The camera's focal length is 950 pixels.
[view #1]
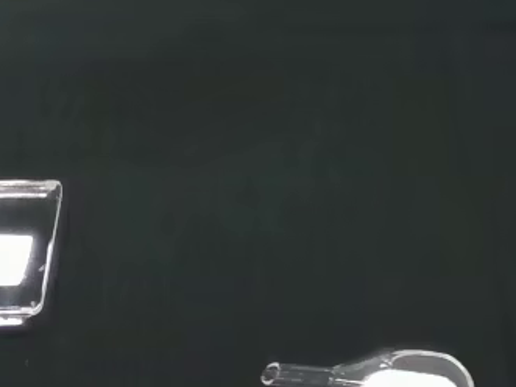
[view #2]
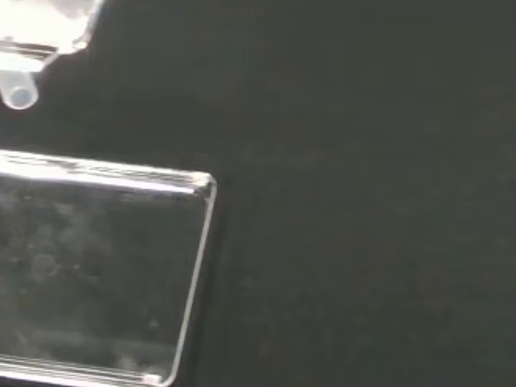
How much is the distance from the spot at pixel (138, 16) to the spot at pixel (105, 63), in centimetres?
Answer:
3.3 cm.
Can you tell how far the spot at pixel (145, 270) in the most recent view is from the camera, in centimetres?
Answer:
39.1 cm.
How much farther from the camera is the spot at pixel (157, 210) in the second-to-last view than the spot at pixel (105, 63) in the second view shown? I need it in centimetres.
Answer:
12.3 cm.
